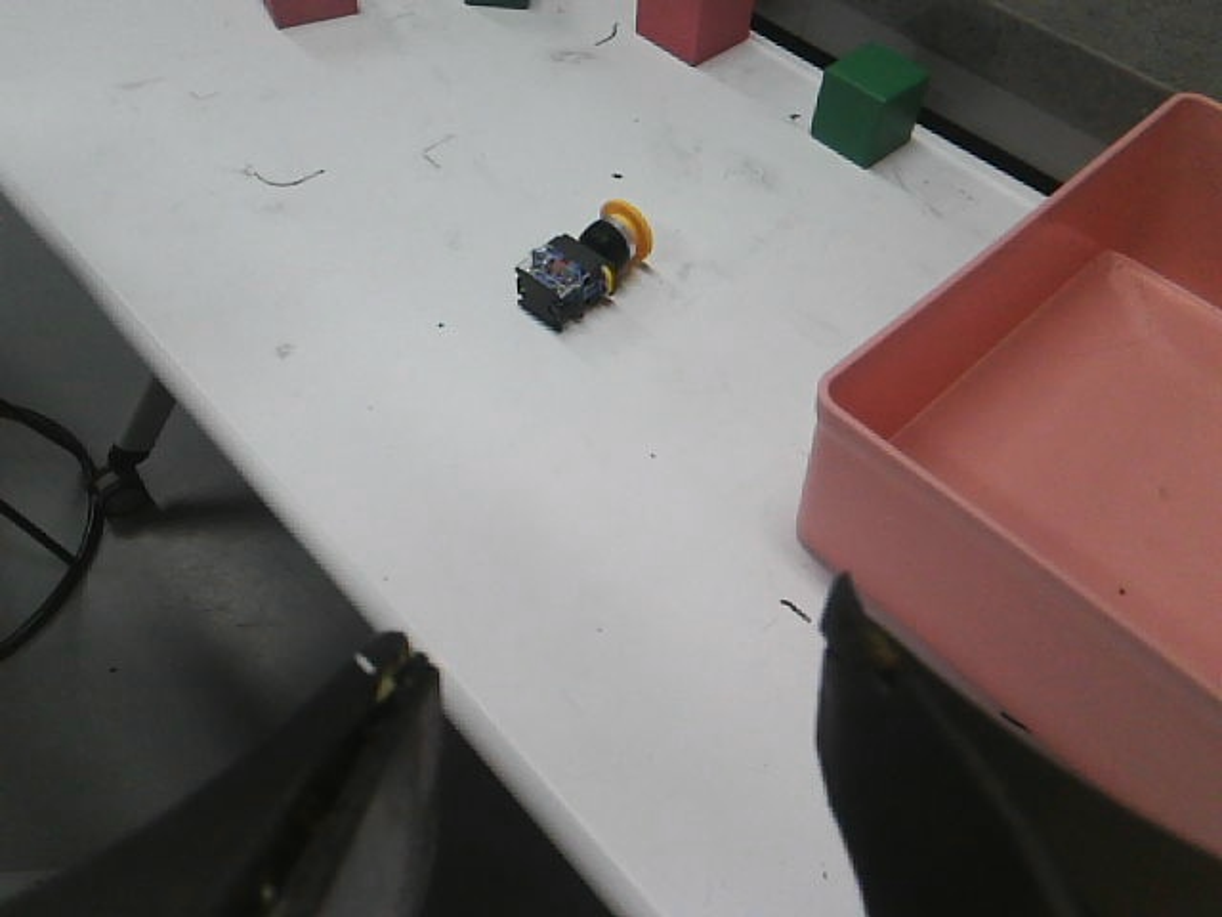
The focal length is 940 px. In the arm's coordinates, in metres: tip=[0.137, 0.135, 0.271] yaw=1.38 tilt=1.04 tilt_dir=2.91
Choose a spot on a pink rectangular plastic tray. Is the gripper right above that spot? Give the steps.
Pink rectangular plastic tray: at (1016, 472)
Spot straight below the gripper: below the image
Offset right in the image ≈ 0.207 m
Offset up in the image ≈ 0.224 m
Image right, in the arm's axes = (cos(yaw), sin(yaw)) = (cos(1.38), sin(1.38)) = (0.190, 0.982)
Image up, in the arm's axes = (-sin(yaw), cos(yaw)) = (-0.982, 0.190)
Move = offset right × image right + offset up × image up = 0.207 × (0.190, 0.982) + 0.224 × (-0.982, 0.190) = (-0.181, 0.246) m
Goal = tip + move = (0.137, 0.135) + (-0.181, 0.246) = (-0.044, 0.381) m
Length of the move = √((-0.181)² + 0.246²) = 0.305 m
Lined up (within 0.02 m)? 0.305 ≥ 0.02, so no
